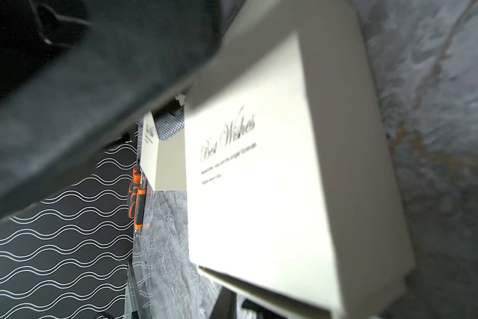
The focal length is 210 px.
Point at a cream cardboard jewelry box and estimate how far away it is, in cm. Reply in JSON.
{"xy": [298, 225], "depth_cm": 4.7}
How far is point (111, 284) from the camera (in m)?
0.600
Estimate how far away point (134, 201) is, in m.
0.454
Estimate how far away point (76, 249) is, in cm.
55.2
